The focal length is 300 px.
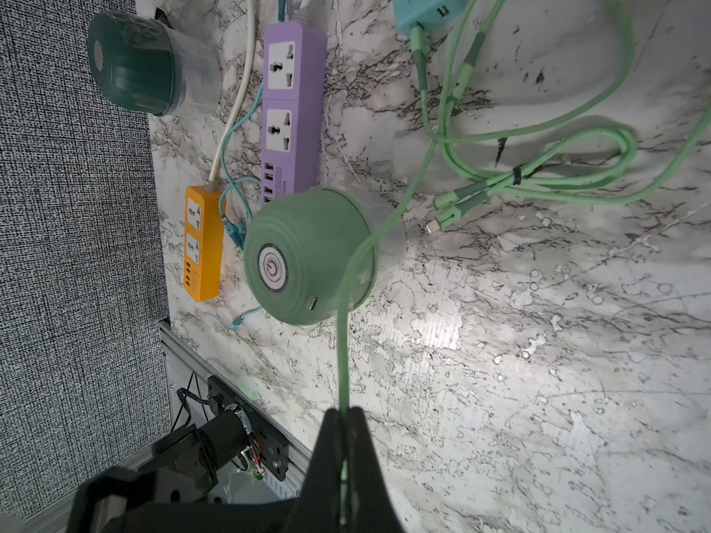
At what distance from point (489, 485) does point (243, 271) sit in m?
0.349

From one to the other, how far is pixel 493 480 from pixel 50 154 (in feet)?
2.358

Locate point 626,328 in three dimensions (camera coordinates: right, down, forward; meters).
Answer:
(0.158, 0.034, 0.181)

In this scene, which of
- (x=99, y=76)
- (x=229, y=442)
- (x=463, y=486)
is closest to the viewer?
(x=463, y=486)

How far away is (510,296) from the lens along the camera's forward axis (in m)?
0.214

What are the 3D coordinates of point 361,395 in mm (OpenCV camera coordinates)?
(5, 127, 321)

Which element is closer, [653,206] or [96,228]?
[653,206]

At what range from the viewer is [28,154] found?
0.437 m

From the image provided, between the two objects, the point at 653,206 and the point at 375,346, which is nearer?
the point at 653,206

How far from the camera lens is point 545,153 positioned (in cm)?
18.1

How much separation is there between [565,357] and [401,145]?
0.594 feet

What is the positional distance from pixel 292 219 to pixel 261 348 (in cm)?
29.8

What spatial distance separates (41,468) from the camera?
55.3cm

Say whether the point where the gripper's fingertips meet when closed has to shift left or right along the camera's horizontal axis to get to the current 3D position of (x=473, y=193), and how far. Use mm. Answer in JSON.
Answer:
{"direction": "right", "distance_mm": 80}

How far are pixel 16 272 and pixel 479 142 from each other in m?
0.685

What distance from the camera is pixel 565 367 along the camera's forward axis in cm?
20.4

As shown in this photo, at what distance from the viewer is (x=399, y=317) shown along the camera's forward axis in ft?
0.896

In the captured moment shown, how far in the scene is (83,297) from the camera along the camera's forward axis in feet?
1.757

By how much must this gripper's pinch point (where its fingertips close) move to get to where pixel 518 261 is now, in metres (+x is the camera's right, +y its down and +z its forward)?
(0.114, -0.051, 0.111)

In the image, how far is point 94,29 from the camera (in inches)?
11.18

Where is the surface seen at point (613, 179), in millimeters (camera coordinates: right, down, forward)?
(143, -45, 170)

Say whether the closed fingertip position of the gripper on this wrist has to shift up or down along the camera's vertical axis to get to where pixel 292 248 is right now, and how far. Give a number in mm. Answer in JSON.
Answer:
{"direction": "up", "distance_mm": 58}

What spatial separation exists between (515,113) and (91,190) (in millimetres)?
652

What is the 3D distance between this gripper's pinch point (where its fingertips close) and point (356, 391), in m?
0.241

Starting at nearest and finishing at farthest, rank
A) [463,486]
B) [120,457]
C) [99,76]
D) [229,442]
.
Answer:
[463,486], [99,76], [229,442], [120,457]

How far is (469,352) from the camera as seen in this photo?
0.791 feet

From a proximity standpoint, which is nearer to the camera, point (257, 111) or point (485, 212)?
point (485, 212)
